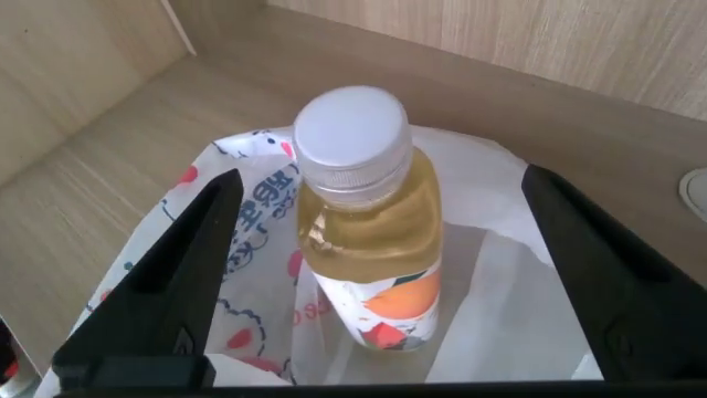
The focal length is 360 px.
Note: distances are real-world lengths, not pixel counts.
1. Measure the straight-line distance from the point at [61, 182] to the point at [282, 164]. No need to be exact.
269 mm.
2. Which of these is closer to the viewer: the point at [282, 164] or the point at [339, 63]?
The point at [282, 164].
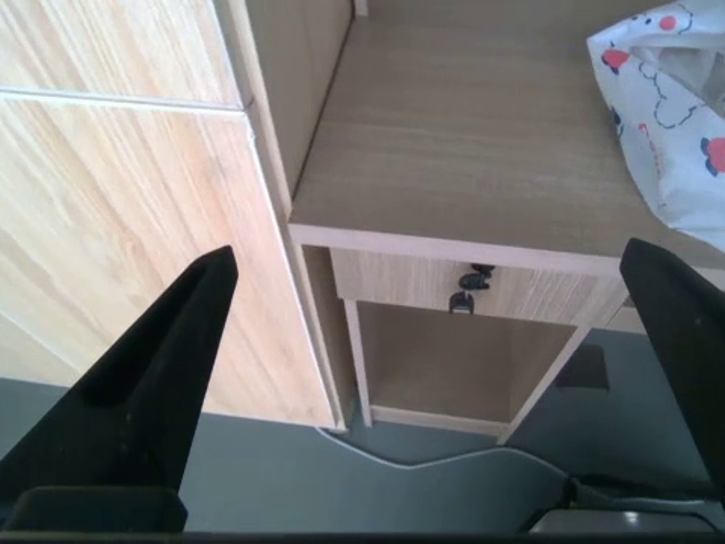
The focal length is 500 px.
3. Measure the straight-line distance from the point at [33, 123] to the point at [417, 82]. No need to be exact.
355 mm.
4. Which of these is closer to the viewer: the point at [127, 147] or the point at [417, 82]?
The point at [127, 147].
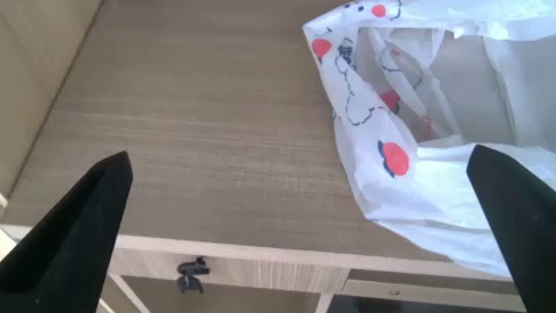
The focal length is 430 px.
5. Measure the straight-line distance from the point at [316, 99] to the point at [441, 287]. No need to be exact.
235 mm.
6. Which of these is closer to the viewer: the point at [107, 13] or the point at [164, 242]?
The point at [164, 242].
